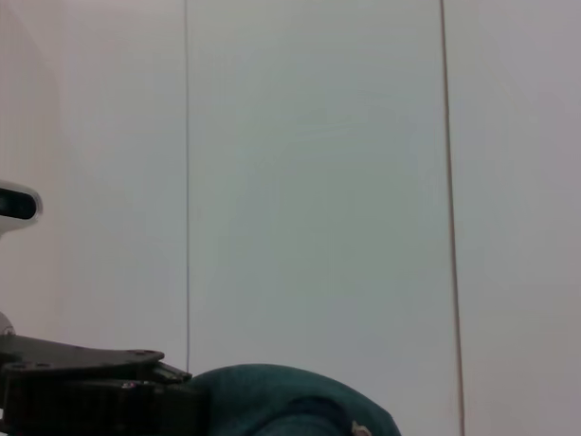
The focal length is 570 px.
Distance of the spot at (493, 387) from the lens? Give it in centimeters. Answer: around 46.4 cm
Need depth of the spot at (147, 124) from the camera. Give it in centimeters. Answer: around 81.9 cm
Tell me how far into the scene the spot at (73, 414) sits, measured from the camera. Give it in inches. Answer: around 8.6 in
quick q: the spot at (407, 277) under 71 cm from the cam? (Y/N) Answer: Y
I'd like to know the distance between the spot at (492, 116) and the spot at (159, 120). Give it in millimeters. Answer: around 477 mm
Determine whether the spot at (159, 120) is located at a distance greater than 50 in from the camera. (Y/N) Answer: N
